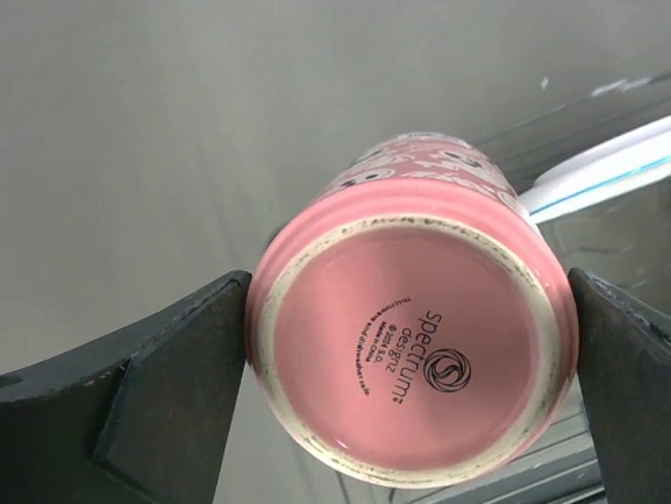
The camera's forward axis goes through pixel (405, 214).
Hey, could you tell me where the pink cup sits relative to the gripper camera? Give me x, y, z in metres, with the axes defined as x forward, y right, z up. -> (0.127, 0.002, -0.024)
